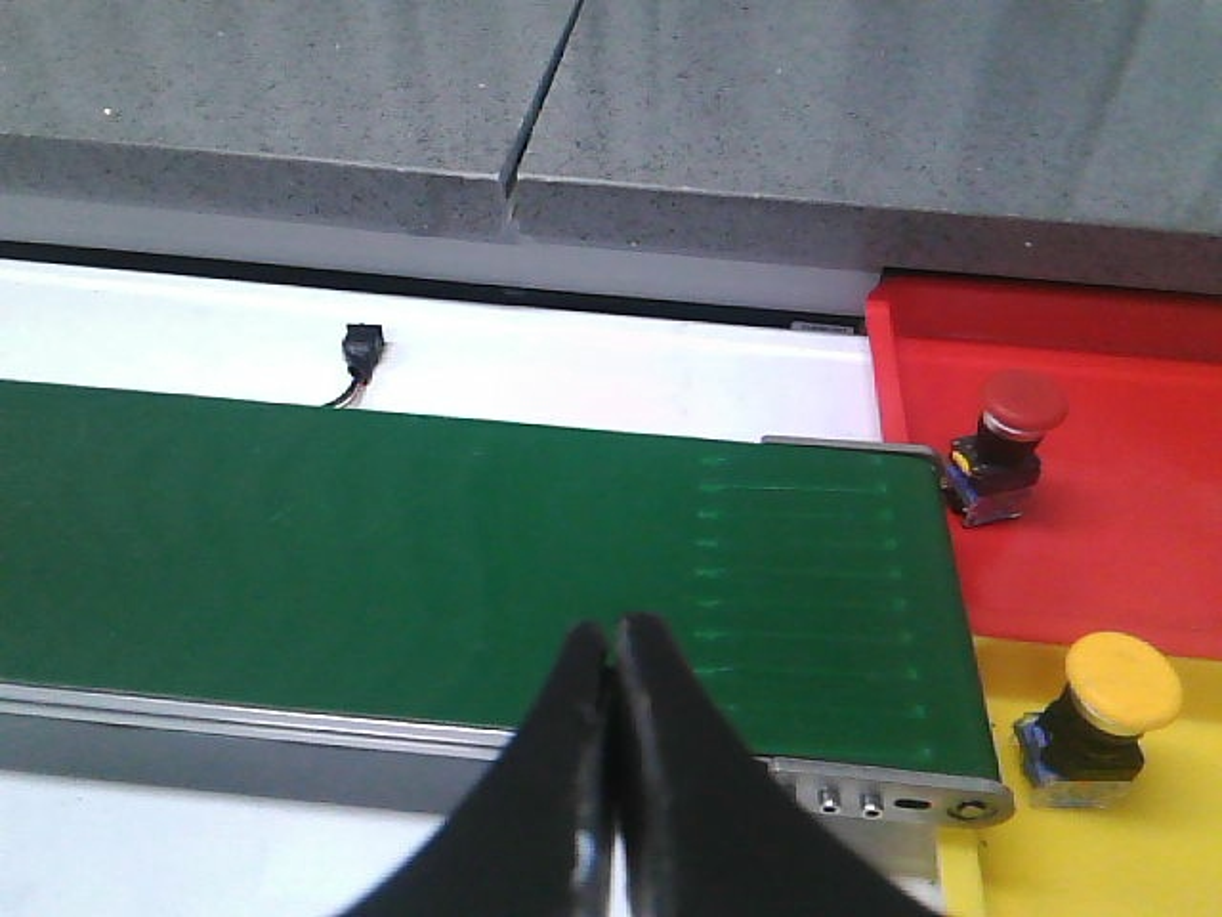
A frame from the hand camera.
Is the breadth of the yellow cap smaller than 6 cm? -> yes
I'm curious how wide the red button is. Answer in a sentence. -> The estimated width of the red button is 3.6 cm.
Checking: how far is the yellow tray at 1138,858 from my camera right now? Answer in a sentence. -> The distance from the camera to the yellow tray at 1138,858 is 36.3 cm.
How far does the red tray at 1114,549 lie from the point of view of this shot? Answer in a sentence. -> The camera sees the red tray at 1114,549 at a depth of 46.7 cm.
